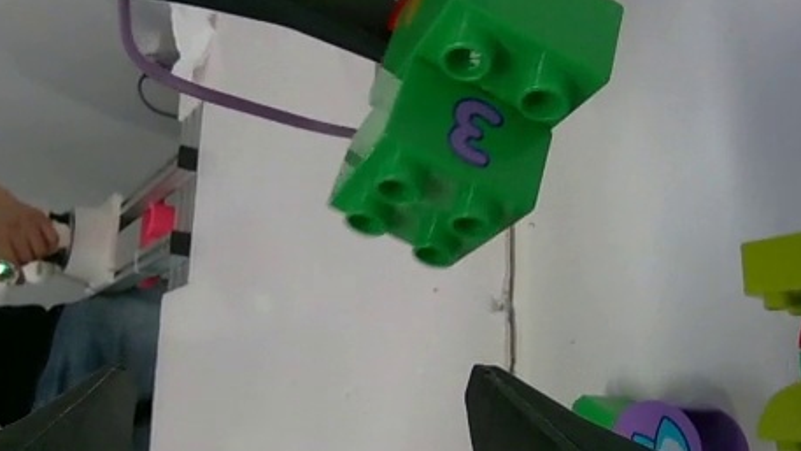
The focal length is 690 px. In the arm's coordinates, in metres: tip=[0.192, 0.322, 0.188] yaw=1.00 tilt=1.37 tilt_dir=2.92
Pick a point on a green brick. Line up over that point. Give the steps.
Green brick: pixel (507, 23)
Going straight down, the gripper lands at: (785, 427)
Offset right in the picture ≈ 0.064 m (measured parallel to the ground, though from here the point appears left of the landing spot)
Offset up in the picture ≈ 0.050 m
Picture right, in the arm's axes = (cos(yaw), sin(yaw)) = (cos(1.00), sin(1.00)) = (0.540, 0.841)
Picture up, in the arm's axes = (-sin(yaw), cos(yaw)) = (-0.841, 0.540)
Move = offset right × picture right + offset up × picture up = 0.064 × (0.540, 0.841) + 0.050 × (-0.841, 0.540) = (-0.007, 0.081) m
Target = tip + move = (0.192, 0.322) + (-0.007, 0.081) = (0.185, 0.403) m
Distance to move = √((-0.007)² + 0.081²) = 0.081 m
Lined up to begin with (within 0.02 m)? 0.081 ≥ 0.02, so no
